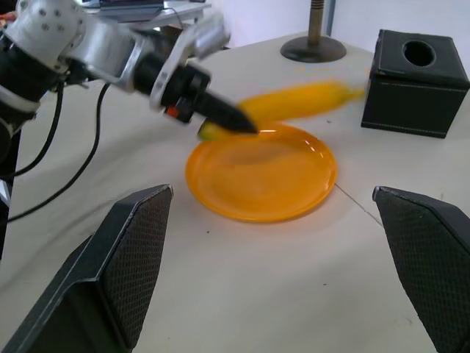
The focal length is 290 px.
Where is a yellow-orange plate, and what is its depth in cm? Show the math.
Location: (269, 176)
Edge pixels: (193, 193), (334, 159)
Span in pixels = √((334 − 193)² + (193 − 159)²) = 145 px
Actual span ≈ 19.3 cm
Depth = focal length × actual span ÷ span in pixels = 290 × 19.3 ÷ 145 = 38.6 cm
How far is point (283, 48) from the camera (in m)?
0.77
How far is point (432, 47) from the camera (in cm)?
48.1
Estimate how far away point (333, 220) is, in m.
0.33
